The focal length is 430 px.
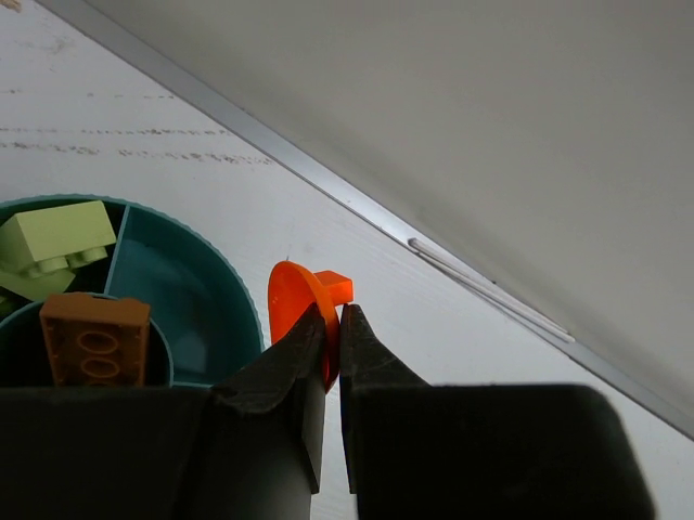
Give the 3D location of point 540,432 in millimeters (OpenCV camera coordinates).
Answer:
(14, 12, 31)

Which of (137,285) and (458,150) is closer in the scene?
(137,285)

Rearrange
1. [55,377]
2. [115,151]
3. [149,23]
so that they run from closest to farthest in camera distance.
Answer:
[55,377], [115,151], [149,23]

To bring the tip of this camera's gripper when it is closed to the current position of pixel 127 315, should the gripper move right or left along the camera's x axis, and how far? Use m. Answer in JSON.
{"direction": "left", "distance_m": 0.071}

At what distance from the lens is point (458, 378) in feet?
1.247

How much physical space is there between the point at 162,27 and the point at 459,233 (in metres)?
0.300

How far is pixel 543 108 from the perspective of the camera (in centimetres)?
29.7

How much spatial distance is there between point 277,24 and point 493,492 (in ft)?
1.106

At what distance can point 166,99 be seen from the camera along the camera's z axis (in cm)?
29.4

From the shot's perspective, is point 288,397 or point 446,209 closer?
point 288,397

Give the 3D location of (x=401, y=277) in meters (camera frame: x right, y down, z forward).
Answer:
(0.044, 0.010, 0.366)

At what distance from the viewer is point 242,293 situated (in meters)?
0.210

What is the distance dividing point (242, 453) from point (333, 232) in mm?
295

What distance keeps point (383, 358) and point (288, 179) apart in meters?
0.257

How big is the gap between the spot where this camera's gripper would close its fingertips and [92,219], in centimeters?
11.1

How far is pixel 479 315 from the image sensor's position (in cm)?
40.3

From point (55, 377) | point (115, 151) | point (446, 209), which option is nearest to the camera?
point (55, 377)

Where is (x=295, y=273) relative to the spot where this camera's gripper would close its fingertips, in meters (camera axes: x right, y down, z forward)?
(-0.015, -0.013, 0.012)

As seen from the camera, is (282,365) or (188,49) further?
(188,49)

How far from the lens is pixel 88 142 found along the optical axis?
26.7 cm

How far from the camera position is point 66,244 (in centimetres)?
16.8

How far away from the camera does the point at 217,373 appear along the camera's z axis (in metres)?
0.250

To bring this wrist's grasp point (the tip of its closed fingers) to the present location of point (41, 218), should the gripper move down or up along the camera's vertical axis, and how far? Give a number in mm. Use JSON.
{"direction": "up", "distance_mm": 35}

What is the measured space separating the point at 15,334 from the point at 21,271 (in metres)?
0.051

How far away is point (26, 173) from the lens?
249 mm

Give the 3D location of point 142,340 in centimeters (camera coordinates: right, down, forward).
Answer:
(-7.4, 2.7, 15.0)

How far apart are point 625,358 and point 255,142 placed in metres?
0.477
